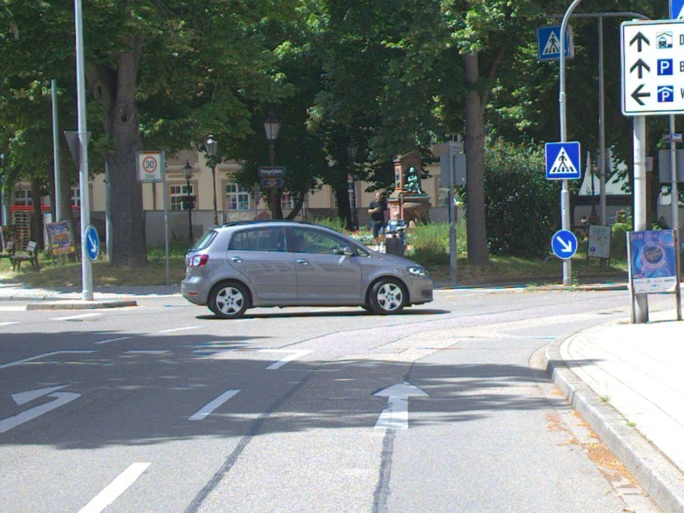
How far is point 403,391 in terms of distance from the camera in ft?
62.3

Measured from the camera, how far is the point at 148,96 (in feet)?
165

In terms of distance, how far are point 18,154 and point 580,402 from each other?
5978 cm

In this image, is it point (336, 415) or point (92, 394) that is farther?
point (92, 394)

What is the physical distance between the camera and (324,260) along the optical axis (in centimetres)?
3511

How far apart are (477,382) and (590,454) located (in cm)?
669

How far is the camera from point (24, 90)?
59.9 m

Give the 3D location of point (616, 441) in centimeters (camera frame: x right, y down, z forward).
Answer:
(184, 124, 1437)

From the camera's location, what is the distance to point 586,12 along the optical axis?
53490mm

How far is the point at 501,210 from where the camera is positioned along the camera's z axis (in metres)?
54.0

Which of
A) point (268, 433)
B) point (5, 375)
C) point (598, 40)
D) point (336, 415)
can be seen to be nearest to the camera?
point (268, 433)

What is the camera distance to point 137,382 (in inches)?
803

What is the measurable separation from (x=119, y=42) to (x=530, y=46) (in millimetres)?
10723

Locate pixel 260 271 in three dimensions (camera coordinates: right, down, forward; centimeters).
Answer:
(-132, 24, 3505)

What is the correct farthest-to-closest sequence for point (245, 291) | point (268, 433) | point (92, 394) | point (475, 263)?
point (475, 263), point (245, 291), point (92, 394), point (268, 433)

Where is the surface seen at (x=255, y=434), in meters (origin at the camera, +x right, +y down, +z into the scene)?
(-0.60, 1.24, 15.09)

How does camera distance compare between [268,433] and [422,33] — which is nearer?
[268,433]

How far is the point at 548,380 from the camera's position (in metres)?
20.4

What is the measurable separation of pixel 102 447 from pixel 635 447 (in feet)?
11.7

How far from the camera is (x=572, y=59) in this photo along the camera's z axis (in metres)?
50.4

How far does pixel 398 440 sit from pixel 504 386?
5.00m

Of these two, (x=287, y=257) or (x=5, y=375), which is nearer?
(x=5, y=375)

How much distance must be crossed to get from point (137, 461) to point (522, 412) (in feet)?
14.4
